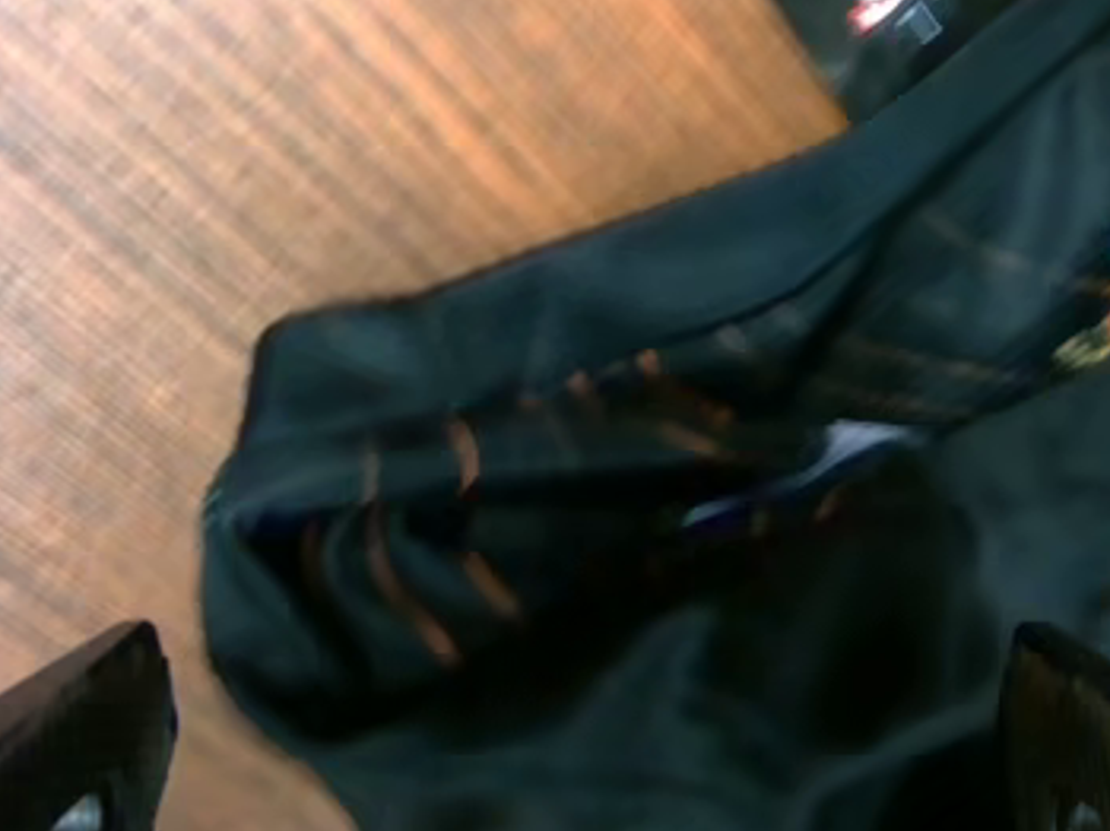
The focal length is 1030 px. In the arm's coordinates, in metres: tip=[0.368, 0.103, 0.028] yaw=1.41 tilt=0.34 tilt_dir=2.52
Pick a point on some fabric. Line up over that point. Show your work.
Fabric: at (661, 499)
Where the gripper would land: (538, 525)
Gap right in the picture ≈ 0.017 m
Gap up in the picture ≈ 0.003 m
Picture right, in the arm's axes = (cos(yaw), sin(yaw)) = (cos(1.41), sin(1.41)) = (0.160, 0.987)
Picture up, in the arm's axes = (-sin(yaw), cos(yaw)) = (-0.987, 0.160)
Move = gap right × picture right + gap up × picture up = 0.017 × (0.160, 0.987) + 0.003 × (-0.987, 0.160) = (0.000, 0.017) m
New position = tip + move = (0.368, 0.103) + (0.000, 0.017) = (0.368, 0.120) m
Length of the move = √(0.000² + 0.017²) = 0.017 m
Lined up before the move (within 0.02 m)? 0.017 < 0.02, so yes
